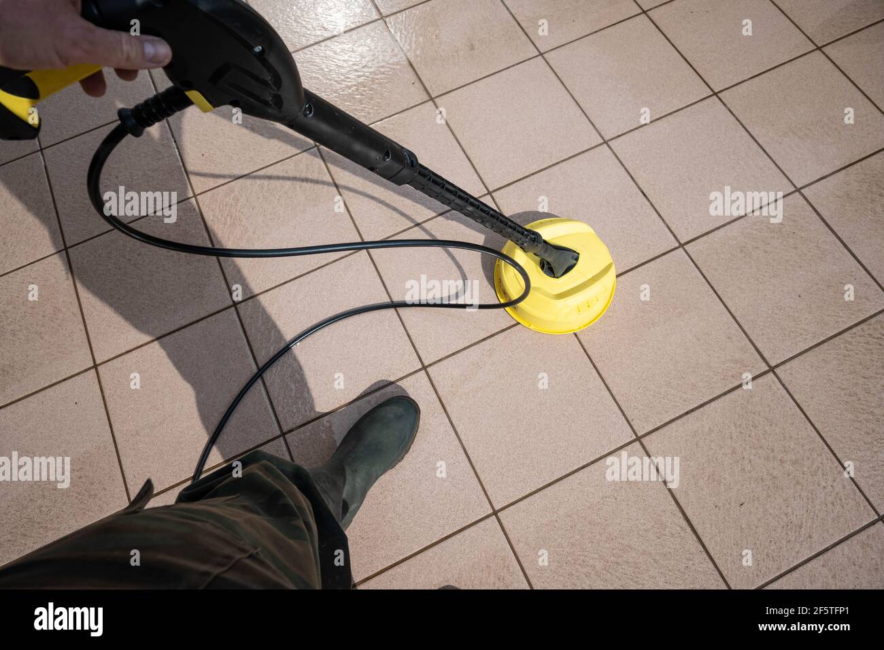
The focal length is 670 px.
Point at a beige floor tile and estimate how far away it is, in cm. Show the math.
Pixel: (759, 483)
Edge pixels: (697, 412), (819, 550)
Size in the image = sqrt((819 - 697)^2 + (550 - 412)^2) = 184 px
True size: about 33.9 cm
Distance from the camera = focal length * true size / size in the image = 670 * 33.9 / 184 = 123.4 cm
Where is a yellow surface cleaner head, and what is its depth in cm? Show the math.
Pixel: (565, 290)
Edge pixels: (509, 314), (606, 249)
Size in the image = sqrt((606 - 509)^2 + (314 - 249)^2) = 117 px
True size: about 22.7 cm
Distance from the camera = focal length * true size / size in the image = 670 * 22.7 / 117 = 130.0 cm
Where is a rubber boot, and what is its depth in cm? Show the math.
Pixel: (366, 455)
Edge pixels: (329, 506), (410, 399)
Size in the image = sqrt((410 - 329)^2 + (506 - 399)^2) = 134 px
True size: about 24.2 cm
Distance from the camera = focal length * true size / size in the image = 670 * 24.2 / 134 = 121.0 cm
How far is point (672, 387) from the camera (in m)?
1.294
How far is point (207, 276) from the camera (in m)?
1.385
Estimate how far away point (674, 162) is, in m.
1.449
